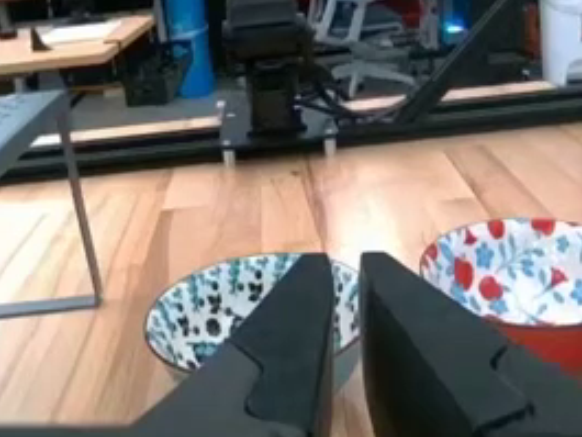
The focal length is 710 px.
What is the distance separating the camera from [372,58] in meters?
3.674

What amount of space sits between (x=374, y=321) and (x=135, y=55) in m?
2.365

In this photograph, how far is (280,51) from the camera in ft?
2.350

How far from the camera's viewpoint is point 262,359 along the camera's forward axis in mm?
73

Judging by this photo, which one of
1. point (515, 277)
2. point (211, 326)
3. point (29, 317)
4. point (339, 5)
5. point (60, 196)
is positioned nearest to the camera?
point (211, 326)

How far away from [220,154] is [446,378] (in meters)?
0.714

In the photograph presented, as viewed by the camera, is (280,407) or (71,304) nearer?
(280,407)

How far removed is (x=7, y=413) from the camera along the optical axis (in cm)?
40.7

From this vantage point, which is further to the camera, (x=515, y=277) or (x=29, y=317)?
(x=29, y=317)

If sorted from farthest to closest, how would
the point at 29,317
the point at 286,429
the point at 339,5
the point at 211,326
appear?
the point at 339,5 → the point at 29,317 → the point at 211,326 → the point at 286,429

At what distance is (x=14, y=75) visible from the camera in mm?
1919

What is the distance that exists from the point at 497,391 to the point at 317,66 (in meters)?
0.704

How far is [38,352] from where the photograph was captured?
46.3 centimetres

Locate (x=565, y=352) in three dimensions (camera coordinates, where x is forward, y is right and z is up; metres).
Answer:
(0.348, 0.132, -0.064)

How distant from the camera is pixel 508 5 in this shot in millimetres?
719

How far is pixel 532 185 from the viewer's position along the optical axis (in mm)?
615

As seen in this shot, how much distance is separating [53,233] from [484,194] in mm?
381

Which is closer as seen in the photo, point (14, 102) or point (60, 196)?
point (14, 102)

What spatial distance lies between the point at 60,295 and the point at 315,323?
1.577 ft

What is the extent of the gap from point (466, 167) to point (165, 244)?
0.287 metres

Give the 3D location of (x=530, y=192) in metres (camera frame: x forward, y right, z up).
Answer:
(0.606, 0.203, 0.023)

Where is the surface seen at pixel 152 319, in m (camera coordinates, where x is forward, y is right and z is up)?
(0.376, -0.072, -0.052)

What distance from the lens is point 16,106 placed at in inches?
16.40
